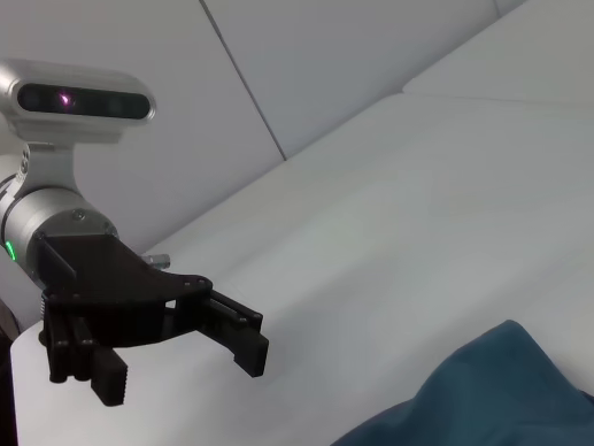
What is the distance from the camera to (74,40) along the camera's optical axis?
0.82 m

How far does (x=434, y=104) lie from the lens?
33.52 inches

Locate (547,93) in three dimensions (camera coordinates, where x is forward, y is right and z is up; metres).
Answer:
(0.714, 0.256, 0.132)

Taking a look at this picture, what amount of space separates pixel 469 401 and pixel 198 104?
0.65 metres

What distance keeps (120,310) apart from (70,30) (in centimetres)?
55.7

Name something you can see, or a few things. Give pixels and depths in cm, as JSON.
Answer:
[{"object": "shirt", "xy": [498, 433], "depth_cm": 29.8}]

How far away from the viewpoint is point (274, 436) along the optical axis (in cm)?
45.9

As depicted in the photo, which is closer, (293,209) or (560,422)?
(560,422)

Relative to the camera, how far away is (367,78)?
973 millimetres

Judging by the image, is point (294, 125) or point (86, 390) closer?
point (86, 390)

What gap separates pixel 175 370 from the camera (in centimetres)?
60.0

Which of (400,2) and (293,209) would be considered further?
(400,2)

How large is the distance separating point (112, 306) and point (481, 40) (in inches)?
30.07

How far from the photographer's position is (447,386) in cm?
34.8

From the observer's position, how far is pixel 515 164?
61.8 cm

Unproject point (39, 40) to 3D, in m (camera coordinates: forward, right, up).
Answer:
(0.806, -0.293, 0.207)

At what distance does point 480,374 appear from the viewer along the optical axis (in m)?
0.35

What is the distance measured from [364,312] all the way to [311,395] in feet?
0.28
